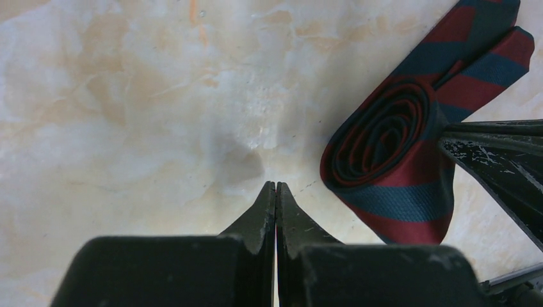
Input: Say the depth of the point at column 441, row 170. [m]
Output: Close to 0.155 meters.
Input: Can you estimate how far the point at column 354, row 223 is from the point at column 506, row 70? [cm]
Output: I get 15.3 centimeters.
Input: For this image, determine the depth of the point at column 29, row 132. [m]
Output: I'd say 0.109 meters.
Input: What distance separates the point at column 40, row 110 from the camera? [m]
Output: Close to 0.108 meters.
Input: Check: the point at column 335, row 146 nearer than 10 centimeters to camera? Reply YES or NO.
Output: NO.
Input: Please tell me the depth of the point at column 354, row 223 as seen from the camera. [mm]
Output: Somewhere near 211 millimeters.
